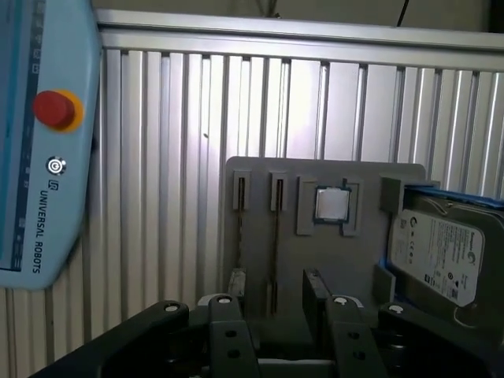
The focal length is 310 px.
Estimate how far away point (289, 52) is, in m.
0.307
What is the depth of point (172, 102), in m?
0.309
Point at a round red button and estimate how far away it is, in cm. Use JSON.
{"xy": [53, 109], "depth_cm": 25.5}
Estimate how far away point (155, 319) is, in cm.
10.0
